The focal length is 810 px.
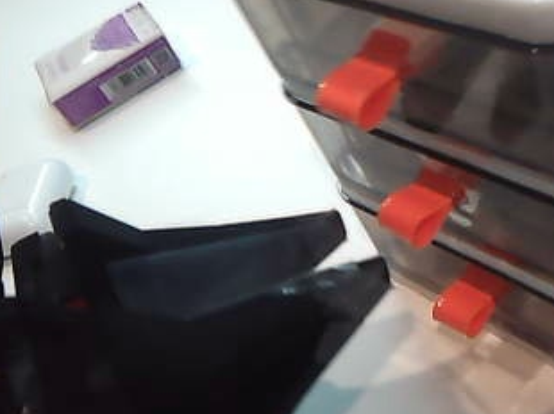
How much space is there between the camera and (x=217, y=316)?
20.1 centimetres

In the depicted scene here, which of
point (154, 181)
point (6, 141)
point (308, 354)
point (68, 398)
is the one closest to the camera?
point (68, 398)

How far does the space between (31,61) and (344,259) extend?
33.6cm

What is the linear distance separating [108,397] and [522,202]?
0.363ft

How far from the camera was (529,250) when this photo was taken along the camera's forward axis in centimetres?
22.2

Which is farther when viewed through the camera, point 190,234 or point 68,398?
point 190,234

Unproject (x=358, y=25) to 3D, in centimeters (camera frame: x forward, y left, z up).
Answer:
(19.6, -2.0, 4.4)

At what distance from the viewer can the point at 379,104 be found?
19.7 centimetres

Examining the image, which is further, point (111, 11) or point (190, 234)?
point (111, 11)

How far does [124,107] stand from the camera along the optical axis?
0.495m

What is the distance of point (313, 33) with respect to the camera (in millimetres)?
216

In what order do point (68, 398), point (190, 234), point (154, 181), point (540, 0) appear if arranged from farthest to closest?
1. point (154, 181)
2. point (190, 234)
3. point (68, 398)
4. point (540, 0)

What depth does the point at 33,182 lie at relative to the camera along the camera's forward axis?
0.439m

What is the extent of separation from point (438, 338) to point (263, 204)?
4.81 inches

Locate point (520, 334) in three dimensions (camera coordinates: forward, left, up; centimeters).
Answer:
(27.0, -8.3, -4.3)

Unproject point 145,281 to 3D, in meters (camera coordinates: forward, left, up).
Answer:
(0.233, 0.036, -0.021)

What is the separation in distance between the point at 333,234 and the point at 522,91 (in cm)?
8.5

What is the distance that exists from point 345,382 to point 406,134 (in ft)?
0.382

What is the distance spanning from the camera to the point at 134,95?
49.9 cm

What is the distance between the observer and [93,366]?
18.0 centimetres

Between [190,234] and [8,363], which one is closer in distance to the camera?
[8,363]

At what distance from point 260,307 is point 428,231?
5.6 centimetres

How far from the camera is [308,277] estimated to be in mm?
215
